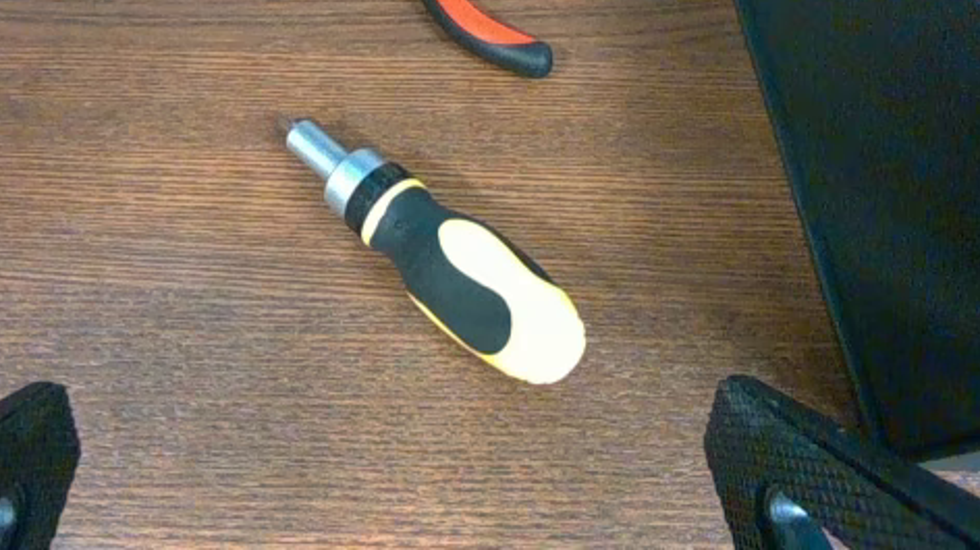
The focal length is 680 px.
1. is the gripper right of the yellow-and-black screwdriver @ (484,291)
Write 1 for yes and 0 for no.
0
2. How far must the jaws travel forward to reach the level of the yellow-and-black screwdriver, in cm? Roughly is fine. Use a full sentence.
The along-axis distance from the fingertips to the yellow-and-black screwdriver works out to 7 cm.
